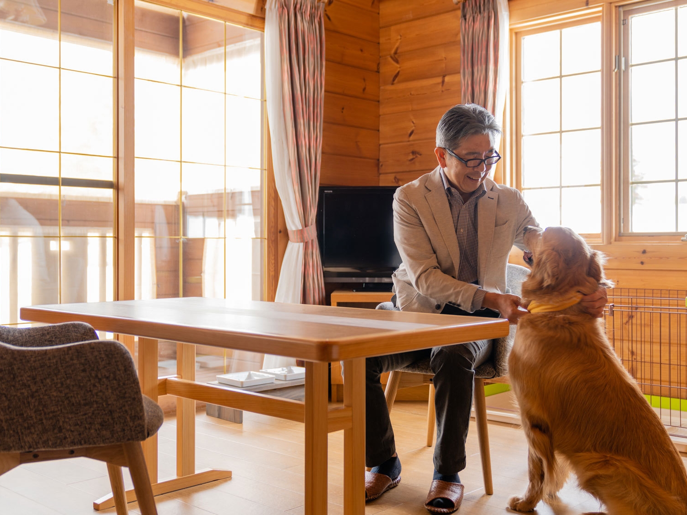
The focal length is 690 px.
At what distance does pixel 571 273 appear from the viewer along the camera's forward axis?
6.58 feet

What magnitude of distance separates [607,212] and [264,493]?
2.40 meters

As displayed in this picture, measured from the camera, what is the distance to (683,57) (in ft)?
11.6

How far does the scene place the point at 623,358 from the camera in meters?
3.60

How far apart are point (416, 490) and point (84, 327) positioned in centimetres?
128

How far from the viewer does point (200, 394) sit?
2.13m

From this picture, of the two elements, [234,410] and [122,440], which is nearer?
[122,440]

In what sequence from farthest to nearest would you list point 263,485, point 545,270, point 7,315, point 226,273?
point 226,273, point 7,315, point 263,485, point 545,270

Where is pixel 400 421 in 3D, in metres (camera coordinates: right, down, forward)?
(0.29, 0.82, 3.47)

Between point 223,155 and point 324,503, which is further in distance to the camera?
point 223,155

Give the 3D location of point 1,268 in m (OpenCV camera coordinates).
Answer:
(-1.54, 0.05, 3.17)

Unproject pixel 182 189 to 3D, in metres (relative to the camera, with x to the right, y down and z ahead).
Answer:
(-0.88, -0.37, 3.84)

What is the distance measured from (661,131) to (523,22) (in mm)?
1050

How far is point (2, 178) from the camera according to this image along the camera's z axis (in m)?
3.20

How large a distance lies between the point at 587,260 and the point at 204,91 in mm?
2598

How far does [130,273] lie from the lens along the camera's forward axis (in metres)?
3.52

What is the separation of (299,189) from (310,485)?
8.93 ft

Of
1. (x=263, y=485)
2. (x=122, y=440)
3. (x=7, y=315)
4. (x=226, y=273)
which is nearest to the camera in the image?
(x=122, y=440)

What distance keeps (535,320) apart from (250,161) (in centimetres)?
255

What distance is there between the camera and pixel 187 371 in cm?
251

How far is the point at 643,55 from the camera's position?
3646mm

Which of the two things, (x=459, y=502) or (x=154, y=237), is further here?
(x=154, y=237)

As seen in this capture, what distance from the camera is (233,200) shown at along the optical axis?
4077mm
